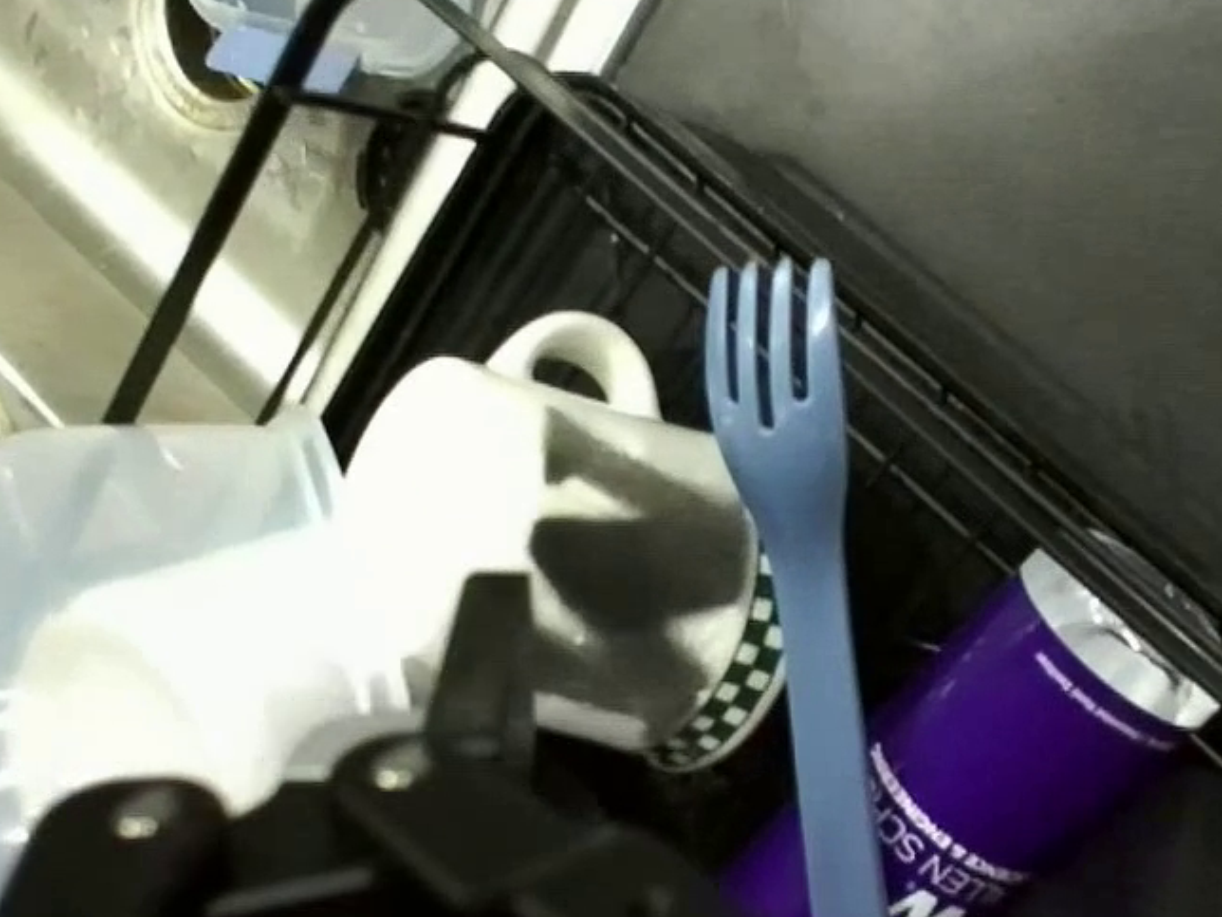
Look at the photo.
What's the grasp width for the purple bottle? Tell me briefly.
0.045 m or so.
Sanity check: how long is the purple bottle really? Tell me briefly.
That's around 0.073 m.
